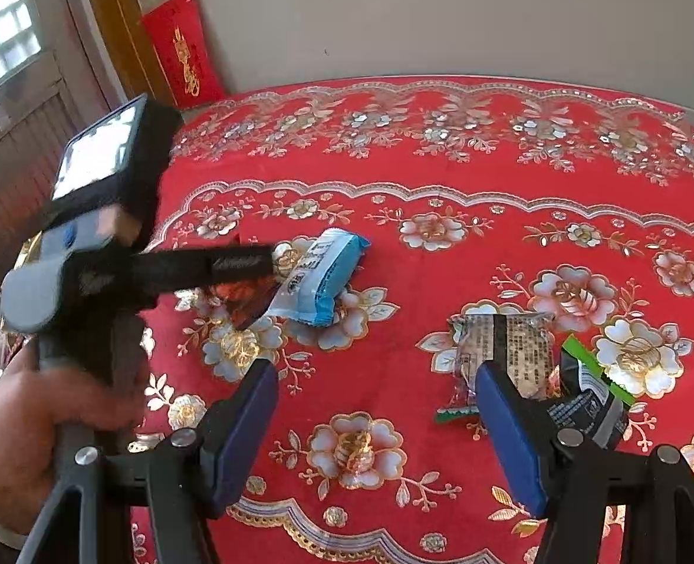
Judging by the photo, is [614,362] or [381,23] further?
[381,23]

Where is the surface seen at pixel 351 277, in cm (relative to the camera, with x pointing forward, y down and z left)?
(25.2, -0.3, -0.3)

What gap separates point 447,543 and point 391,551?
2.6 centimetres

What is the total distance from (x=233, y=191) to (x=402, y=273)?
220 millimetres

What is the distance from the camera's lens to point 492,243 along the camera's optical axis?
9.60 inches

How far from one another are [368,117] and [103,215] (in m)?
0.367

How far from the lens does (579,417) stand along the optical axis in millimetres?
121

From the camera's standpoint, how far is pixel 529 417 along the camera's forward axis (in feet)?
0.273

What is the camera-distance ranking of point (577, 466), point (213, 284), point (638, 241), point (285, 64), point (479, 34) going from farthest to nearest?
1. point (285, 64)
2. point (479, 34)
3. point (638, 241)
4. point (213, 284)
5. point (577, 466)

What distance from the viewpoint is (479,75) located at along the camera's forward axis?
45.6 cm

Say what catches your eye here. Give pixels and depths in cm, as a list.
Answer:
- red floral tablecloth (499, 225): 25.3 cm

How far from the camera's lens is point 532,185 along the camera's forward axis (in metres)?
0.274

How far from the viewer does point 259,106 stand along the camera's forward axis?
537mm

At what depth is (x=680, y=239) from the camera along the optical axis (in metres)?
0.197

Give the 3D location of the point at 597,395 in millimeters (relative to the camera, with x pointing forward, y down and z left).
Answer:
(123, 50, -105)

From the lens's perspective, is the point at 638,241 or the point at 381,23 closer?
the point at 638,241

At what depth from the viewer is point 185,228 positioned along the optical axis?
34.4 centimetres

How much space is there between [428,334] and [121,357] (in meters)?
0.163
